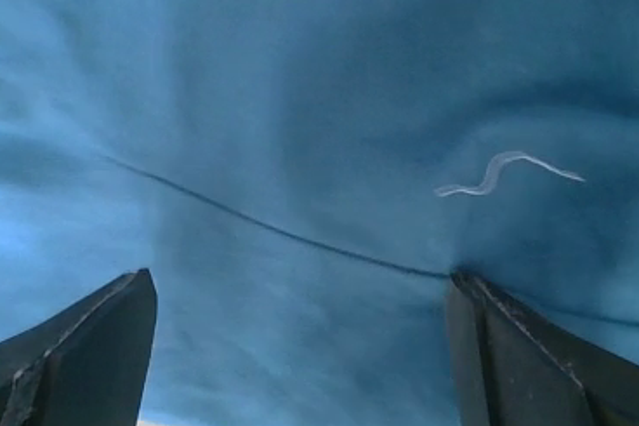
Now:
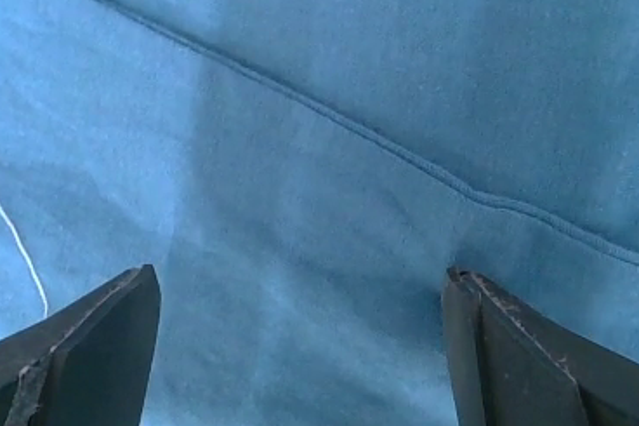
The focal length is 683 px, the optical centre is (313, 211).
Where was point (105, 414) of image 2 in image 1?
on the gripper
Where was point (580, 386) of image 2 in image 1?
on the gripper
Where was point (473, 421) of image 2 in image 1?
on the gripper
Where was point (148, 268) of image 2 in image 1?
moved
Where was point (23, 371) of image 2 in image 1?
on the gripper
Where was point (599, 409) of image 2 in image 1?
on the gripper
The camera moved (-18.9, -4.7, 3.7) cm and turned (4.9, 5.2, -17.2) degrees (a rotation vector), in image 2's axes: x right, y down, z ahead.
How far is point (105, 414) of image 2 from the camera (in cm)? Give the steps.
Match in image 1: it moves with the camera, so can't triangulate
Depth by eye ~ 11.5 cm
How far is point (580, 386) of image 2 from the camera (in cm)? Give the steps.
Match in image 1: it moves with the camera, so can't triangulate
Depth by eye ~ 8.5 cm
